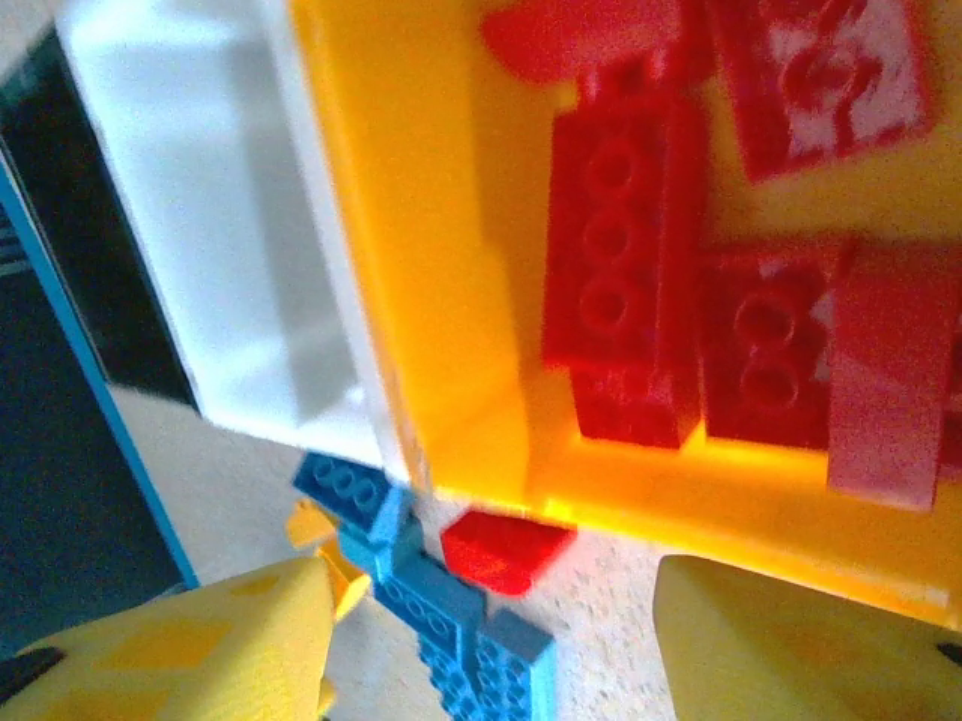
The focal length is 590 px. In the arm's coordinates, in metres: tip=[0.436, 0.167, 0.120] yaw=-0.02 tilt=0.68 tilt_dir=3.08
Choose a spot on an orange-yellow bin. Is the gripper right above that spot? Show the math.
Orange-yellow bin: pixel (436, 138)
Spot straight below the gripper: (695, 391)
Offset right in the picture ≈ -0.052 m
Offset up in the picture ≈ 0.061 m
Picture right, in the arm's axes = (cos(yaw), sin(yaw)) = (cos(-0.02), sin(-0.02)) = (1.000, -0.020)
Picture up, in the arm's axes = (-sin(yaw), cos(yaw)) = (0.020, 1.000)
Move = offset right × picture right + offset up × picture up = -0.052 × (1.000, -0.020) + 0.061 × (0.020, 1.000) = (-0.051, 0.062) m
New position = tip + move = (0.436, 0.167) + (-0.051, 0.062) = (0.385, 0.229) m
Distance to move = √((-0.051)² + 0.062²) = 0.080 m
Lined up (within 0.02 m)? 0.080 ≥ 0.02, so no
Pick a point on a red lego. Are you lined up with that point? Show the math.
Red lego: pixel (827, 74)
Spot straight below the gripper: (695, 391)
Offset right in the picture ≈ 0.017 m
Offset up in the picture ≈ 0.072 m
Picture right, in the arm's axes = (cos(yaw), sin(yaw)) = (cos(-0.02), sin(-0.02)) = (1.000, -0.020)
Picture up, in the arm's axes = (-sin(yaw), cos(yaw)) = (0.020, 1.000)
Move = offset right × picture right + offset up × picture up = 0.017 × (1.000, -0.020) + 0.072 × (0.020, 1.000) = (0.018, 0.072) m
New position = tip + move = (0.436, 0.167) + (0.018, 0.072) = (0.454, 0.239) m
Distance to move = √(0.018² + 0.072²) = 0.074 m
Lined up (within 0.02 m)? 0.074 ≥ 0.02, so no
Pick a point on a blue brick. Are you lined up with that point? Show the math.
Blue brick: pixel (369, 506)
Spot straight below the gripper: (695, 391)
Offset right in the picture ≈ -0.144 m
Offset up in the picture ≈ -0.108 m
Picture right, in the arm's axes = (cos(yaw), sin(yaw)) = (cos(-0.02), sin(-0.02)) = (1.000, -0.020)
Picture up, in the arm's axes = (-sin(yaw), cos(yaw)) = (0.020, 1.000)
Move = offset right × picture right + offset up × picture up = -0.144 × (1.000, -0.020) + (-0.108) × (0.020, 1.000) = (-0.146, -0.105) m
New position = tip + move = (0.436, 0.167) + (-0.146, -0.105) = (0.290, 0.062) m
Distance to move = √((-0.146)² + (-0.105)²) = 0.180 m
Lined up (within 0.02 m)? 0.180 ≥ 0.02, so no
